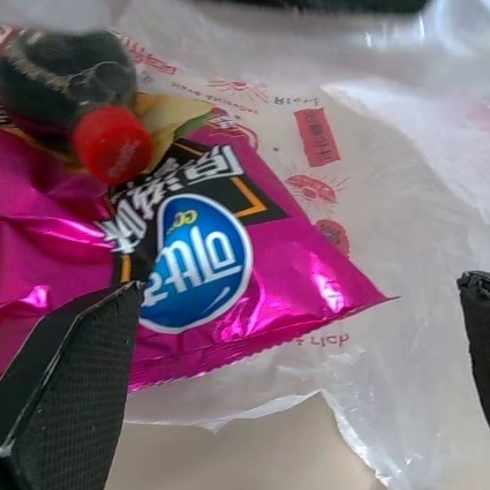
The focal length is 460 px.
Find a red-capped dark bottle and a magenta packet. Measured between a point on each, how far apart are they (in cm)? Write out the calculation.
Red-capped dark bottle: at (67, 88), depth: about 15.8 cm
Magenta packet: at (243, 278), depth: about 13.6 cm
Gap in the image plane: about 9.1 cm
Depth gap = 15.8 - 13.6 = 2.2 cm
Total distance = sqrt(gap in the image plane^2 + depth gap^2) = sqrt(9.1^2 + 2.2^2) = 9.4 cm
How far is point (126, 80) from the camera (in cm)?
16.8
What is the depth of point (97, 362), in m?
0.077
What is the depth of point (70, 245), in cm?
14.2
